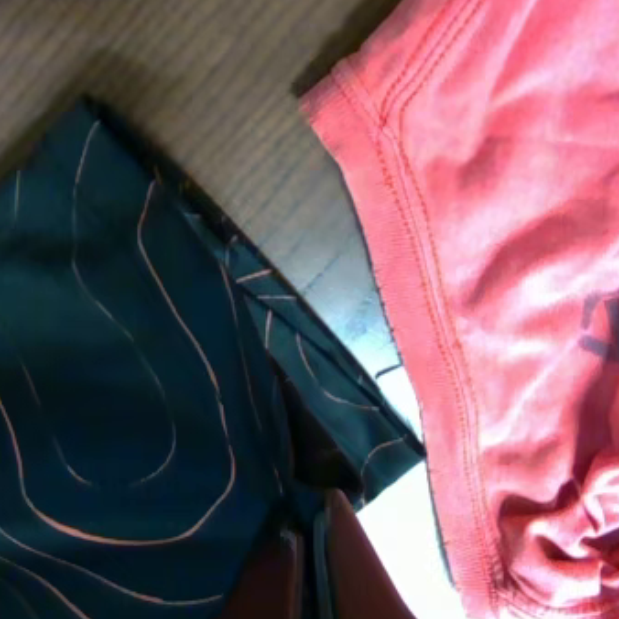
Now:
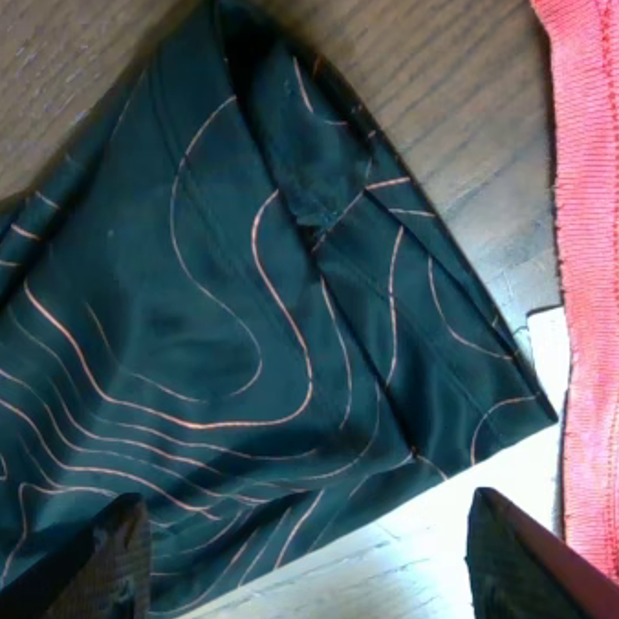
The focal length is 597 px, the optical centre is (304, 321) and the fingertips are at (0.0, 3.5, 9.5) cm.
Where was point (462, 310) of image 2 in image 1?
[331, 372]
